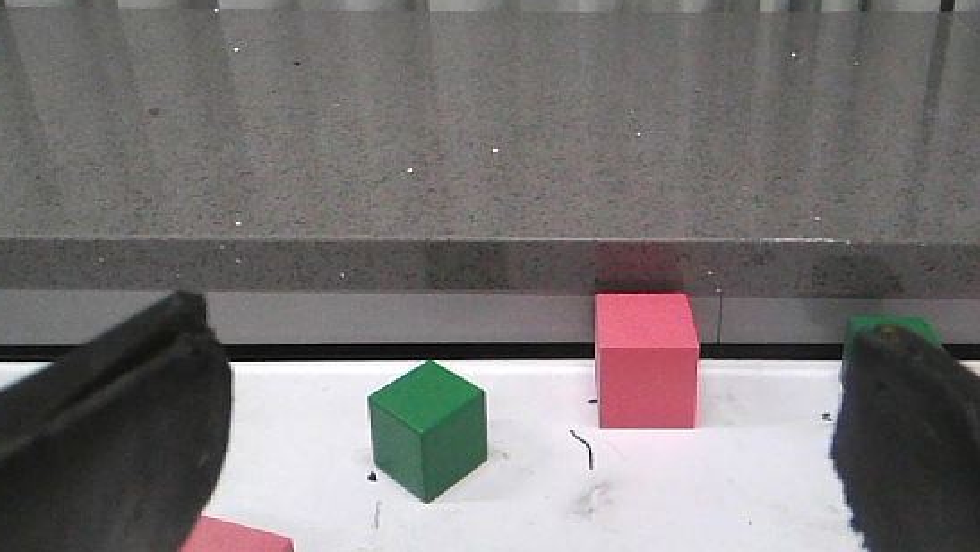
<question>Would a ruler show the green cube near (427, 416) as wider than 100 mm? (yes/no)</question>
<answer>No</answer>
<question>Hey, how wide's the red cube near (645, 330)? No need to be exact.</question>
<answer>60 mm</answer>
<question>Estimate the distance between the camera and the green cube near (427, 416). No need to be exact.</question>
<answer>474 mm</answer>
